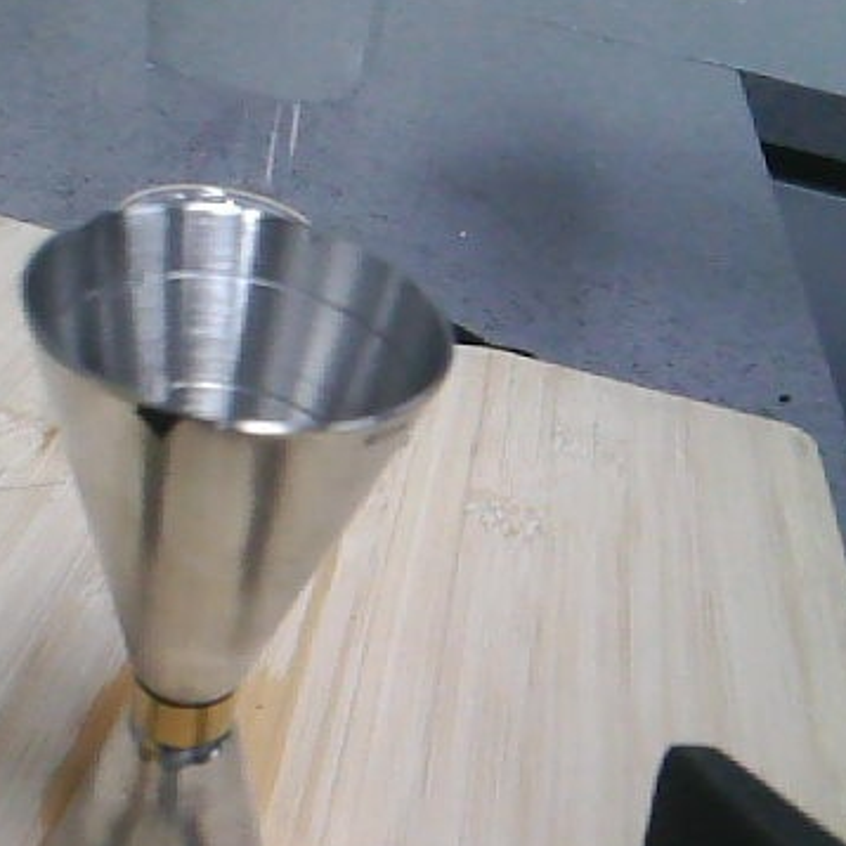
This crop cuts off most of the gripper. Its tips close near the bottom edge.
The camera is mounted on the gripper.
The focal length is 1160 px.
Range to the jigger seen at (225,561)?
(A) 24.0 centimeters
(B) 85.7 centimeters
(C) 45.3 centimeters
(D) 12.7 centimeters
Answer:
D
Gripper vs the jigger seen at (225,561) in the camera picture: move up or move down to point straight at it?
(A) down
(B) up
Answer:
B
What left-right shift would put the TCP in line with the jigger seen at (225,561)? In centimetres, please.
Answer:
left 0.7 centimeters
